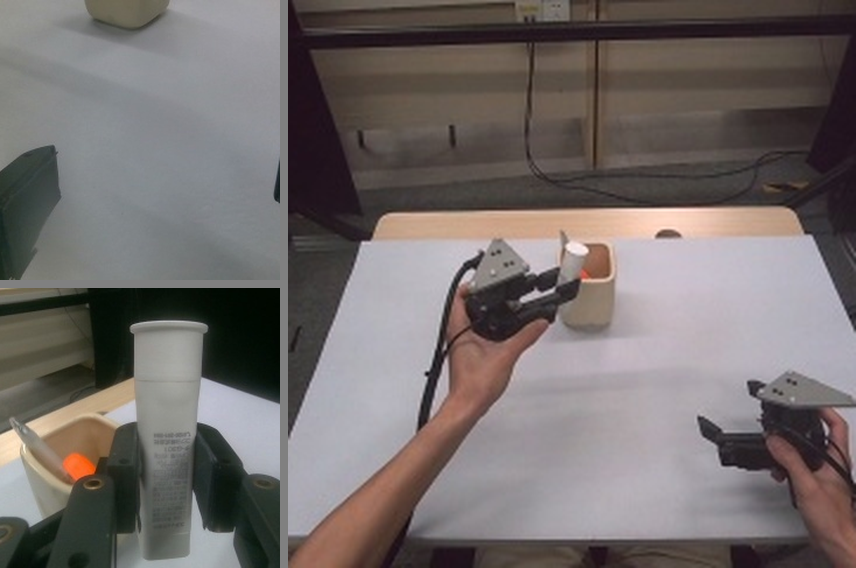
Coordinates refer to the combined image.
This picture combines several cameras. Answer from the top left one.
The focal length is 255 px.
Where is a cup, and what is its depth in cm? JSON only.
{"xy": [126, 12], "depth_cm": 25.8}
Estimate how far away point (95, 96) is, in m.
0.210
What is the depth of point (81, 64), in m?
0.240
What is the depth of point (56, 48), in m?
0.260
